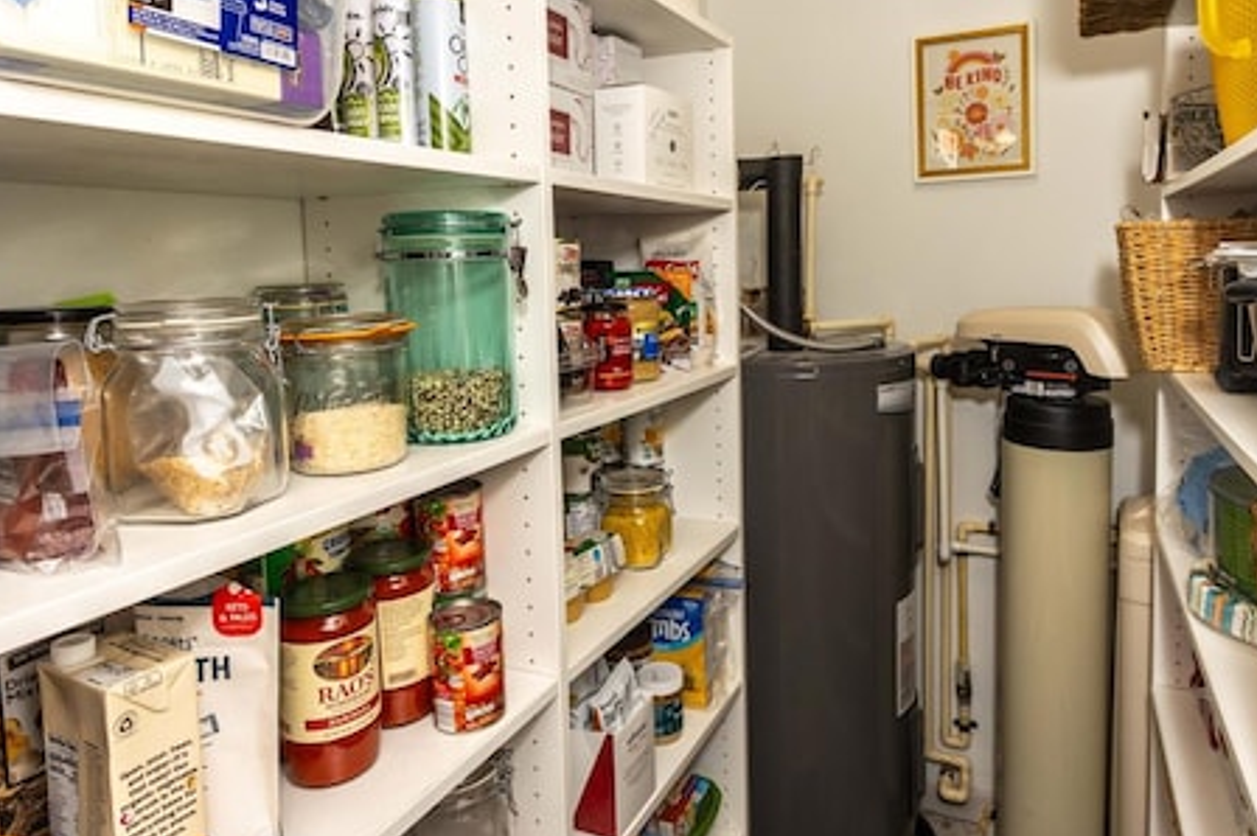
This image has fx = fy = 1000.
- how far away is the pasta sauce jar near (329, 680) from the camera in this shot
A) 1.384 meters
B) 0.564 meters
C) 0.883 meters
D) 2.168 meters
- C
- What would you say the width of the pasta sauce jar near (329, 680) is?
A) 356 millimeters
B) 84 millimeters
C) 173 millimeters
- B
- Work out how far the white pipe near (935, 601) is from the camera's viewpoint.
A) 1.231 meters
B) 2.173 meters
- B
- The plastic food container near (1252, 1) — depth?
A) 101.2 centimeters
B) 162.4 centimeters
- A
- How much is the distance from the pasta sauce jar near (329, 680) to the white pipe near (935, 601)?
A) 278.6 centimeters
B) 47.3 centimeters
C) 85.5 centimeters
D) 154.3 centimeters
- D
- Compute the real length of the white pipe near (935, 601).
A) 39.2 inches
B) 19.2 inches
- A
